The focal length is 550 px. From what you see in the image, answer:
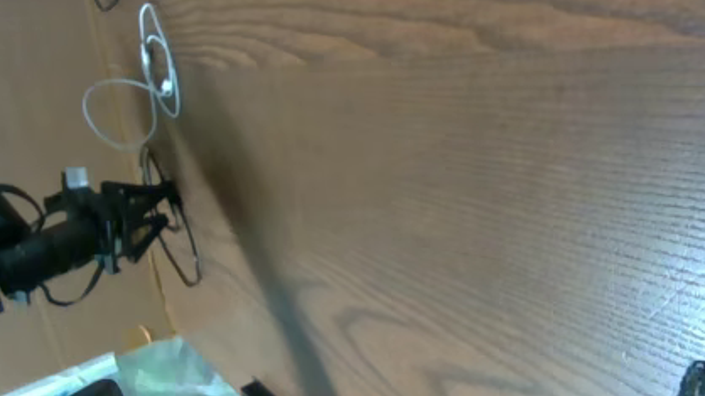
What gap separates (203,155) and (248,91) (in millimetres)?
162

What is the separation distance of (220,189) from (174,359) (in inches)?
21.45

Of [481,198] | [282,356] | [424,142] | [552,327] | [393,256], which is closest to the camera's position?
[552,327]

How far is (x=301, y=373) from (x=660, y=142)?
445mm

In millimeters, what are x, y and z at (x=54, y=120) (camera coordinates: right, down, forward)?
(-444, -115, 849)

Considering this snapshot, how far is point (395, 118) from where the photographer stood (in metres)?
0.337

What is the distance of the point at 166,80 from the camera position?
0.656 meters

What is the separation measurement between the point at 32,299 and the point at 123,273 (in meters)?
0.135

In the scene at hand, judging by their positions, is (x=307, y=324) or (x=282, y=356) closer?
(x=307, y=324)

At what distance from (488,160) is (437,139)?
38mm

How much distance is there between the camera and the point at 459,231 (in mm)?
314

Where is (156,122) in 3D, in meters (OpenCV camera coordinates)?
(-0.256, -0.099, 0.738)

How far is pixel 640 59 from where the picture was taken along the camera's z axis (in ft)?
0.678

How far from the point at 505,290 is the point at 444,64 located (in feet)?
0.417

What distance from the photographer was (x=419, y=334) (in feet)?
1.227

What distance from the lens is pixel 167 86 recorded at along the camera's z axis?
65.7 centimetres

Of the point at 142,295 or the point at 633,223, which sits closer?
the point at 633,223

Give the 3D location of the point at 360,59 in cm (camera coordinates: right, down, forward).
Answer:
(0.5, -8.7, 35.1)

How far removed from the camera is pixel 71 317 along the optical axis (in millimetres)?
907

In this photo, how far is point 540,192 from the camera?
0.260 metres

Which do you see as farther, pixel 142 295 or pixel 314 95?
pixel 142 295

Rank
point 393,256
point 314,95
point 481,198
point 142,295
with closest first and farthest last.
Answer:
point 481,198 → point 393,256 → point 314,95 → point 142,295

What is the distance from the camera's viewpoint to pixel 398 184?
350 millimetres
